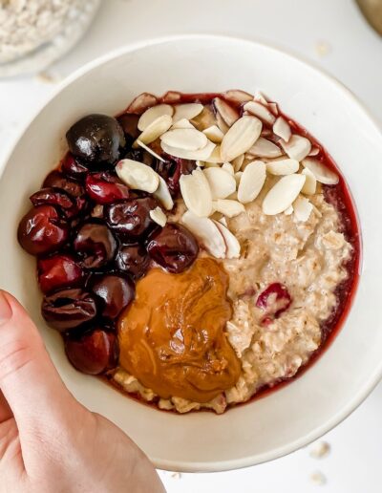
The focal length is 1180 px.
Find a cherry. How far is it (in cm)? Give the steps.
Pixel: (95, 139)
Opposite edges: (66, 138), (124, 139)
Size in pixels = √((124 − 66)² + (139 − 138)²) = 58 px
True size ≈ 2.2 cm
Depth = focal length × true size / size in pixels = 1180 × 2.2 / 58 = 44.8 cm
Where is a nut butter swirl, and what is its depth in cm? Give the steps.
Pixel: (180, 332)
Opposite edges: (181, 273), (183, 397)
Size in pixels = √((183 − 181)² + (397 − 273)²) = 124 px
True size ≈ 4.7 cm
Depth = focal length × true size / size in pixels = 1180 × 4.7 / 124 = 44.7 cm
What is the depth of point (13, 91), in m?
0.484
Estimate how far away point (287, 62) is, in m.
0.443
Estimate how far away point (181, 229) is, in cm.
44.8
